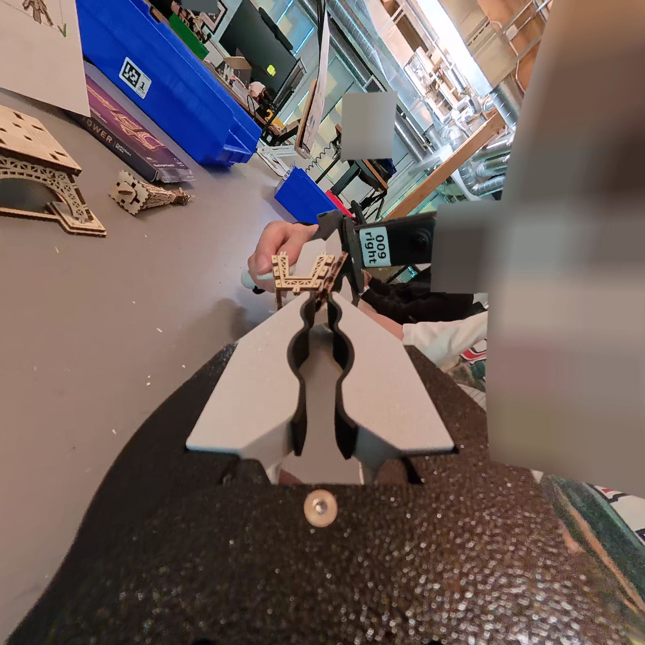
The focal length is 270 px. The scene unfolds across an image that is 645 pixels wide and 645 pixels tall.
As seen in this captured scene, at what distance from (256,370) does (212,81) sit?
725mm

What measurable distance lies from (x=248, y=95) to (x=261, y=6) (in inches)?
125.98

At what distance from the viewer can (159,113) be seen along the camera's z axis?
0.43 meters

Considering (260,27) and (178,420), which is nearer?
(178,420)

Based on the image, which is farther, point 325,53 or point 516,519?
point 325,53

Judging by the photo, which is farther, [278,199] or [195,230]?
[278,199]

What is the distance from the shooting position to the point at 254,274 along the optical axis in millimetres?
238

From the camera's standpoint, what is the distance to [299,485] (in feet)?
0.18

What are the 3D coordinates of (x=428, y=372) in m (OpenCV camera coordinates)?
(0.033, 0.016, 0.086)

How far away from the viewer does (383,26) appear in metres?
4.31

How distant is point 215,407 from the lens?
0.241ft

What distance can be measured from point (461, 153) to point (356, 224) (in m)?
3.39

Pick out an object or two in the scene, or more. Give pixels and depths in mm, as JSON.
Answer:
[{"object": "table", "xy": [122, 331], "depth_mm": 164}, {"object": "kit box", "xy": [129, 143], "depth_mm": 288}]

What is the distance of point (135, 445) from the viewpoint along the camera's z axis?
0.07 metres

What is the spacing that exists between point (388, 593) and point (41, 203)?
269 millimetres

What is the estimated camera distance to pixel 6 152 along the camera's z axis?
0.14m

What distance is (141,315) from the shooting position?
18.2 cm

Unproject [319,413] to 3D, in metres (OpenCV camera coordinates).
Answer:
(-0.002, 0.087, 0.259)
